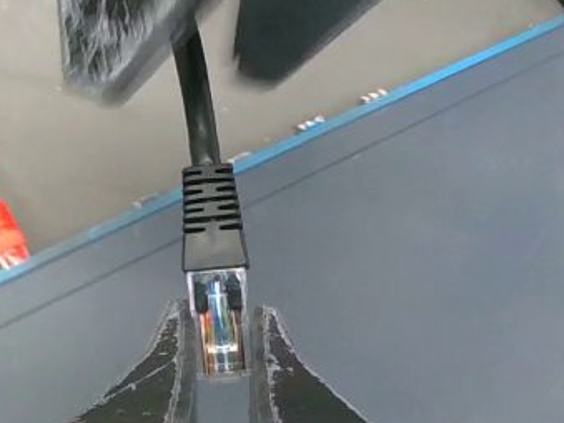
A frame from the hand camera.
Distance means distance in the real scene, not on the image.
**Question:** Next, the distance between point (486,64) and point (401,413).
**Answer:** 7.9 inches

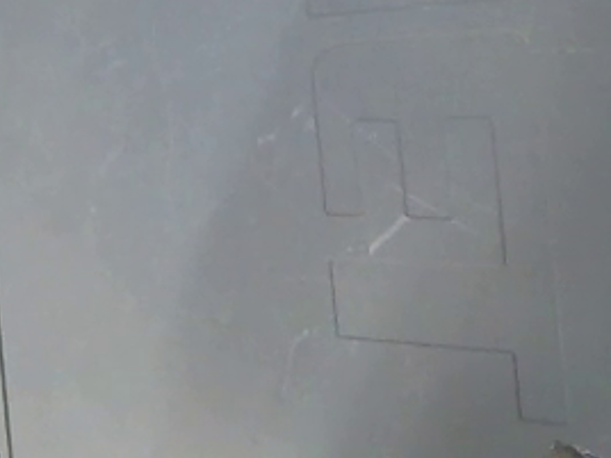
**Question:** Next, the distance between point (495,424) and point (356,90).
**Answer:** 3.0 inches

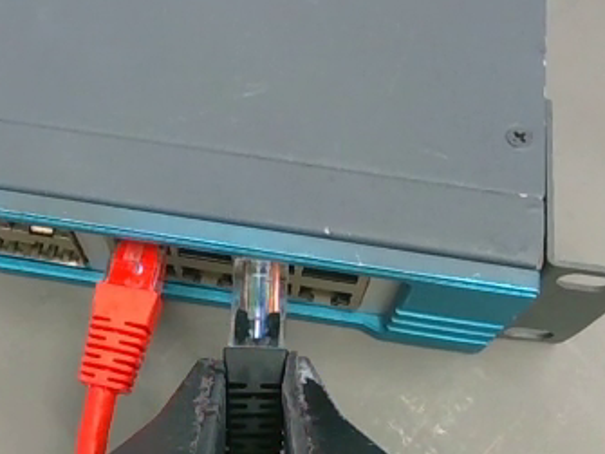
**Question:** Next, the distance between point (49,429) and point (230,415).
**Answer:** 2.2 inches

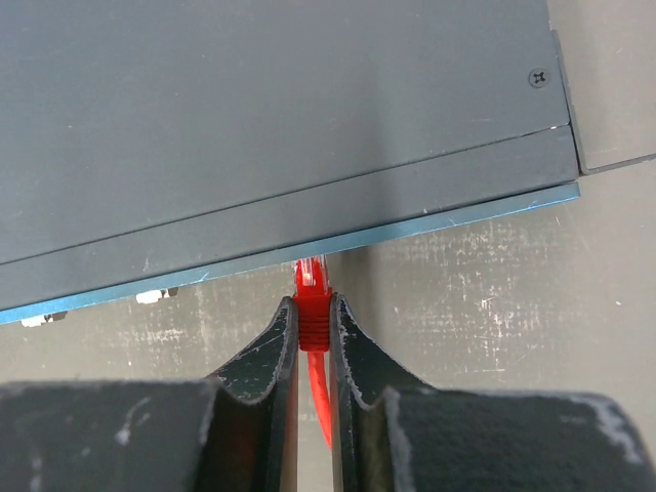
**Question:** Next, the distance between point (504,108) and point (214,142).
**Answer:** 3.4 inches

